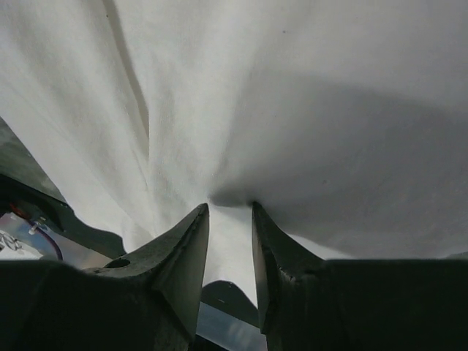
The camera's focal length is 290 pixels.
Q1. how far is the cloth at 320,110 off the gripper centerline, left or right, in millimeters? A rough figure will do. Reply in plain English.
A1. Laterally, the cloth at 320,110 lies away from the gripper tips by 31 millimeters to the right.

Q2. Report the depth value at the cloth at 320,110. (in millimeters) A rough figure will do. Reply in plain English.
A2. From the viewpoint of this photo, the cloth at 320,110 is 90 millimeters away.

